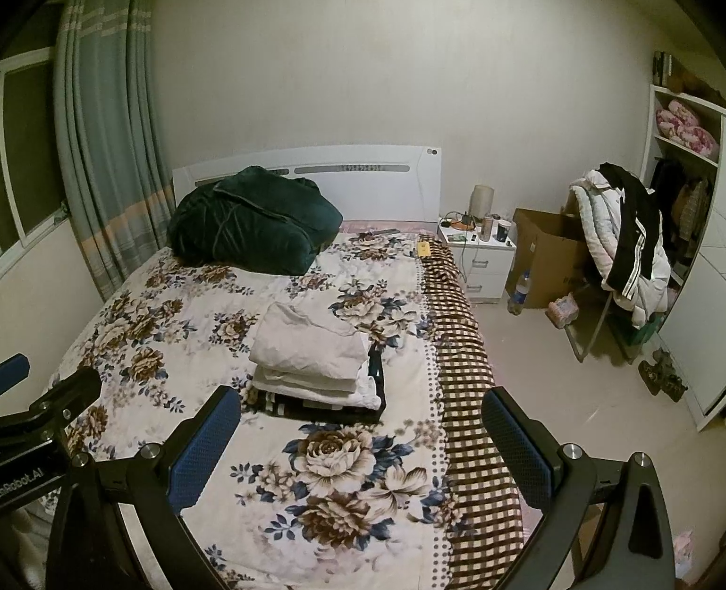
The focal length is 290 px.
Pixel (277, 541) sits 1.4 ft from the camera.
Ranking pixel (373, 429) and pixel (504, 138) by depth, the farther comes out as pixel (504, 138).
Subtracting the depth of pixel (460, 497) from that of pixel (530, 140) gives 3.3 ft.
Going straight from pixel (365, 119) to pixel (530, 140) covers 3.7 ft.
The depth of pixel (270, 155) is 5.4 ft.
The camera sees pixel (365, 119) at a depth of 5.1 ft.
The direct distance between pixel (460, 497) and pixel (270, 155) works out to 6.5 ft.
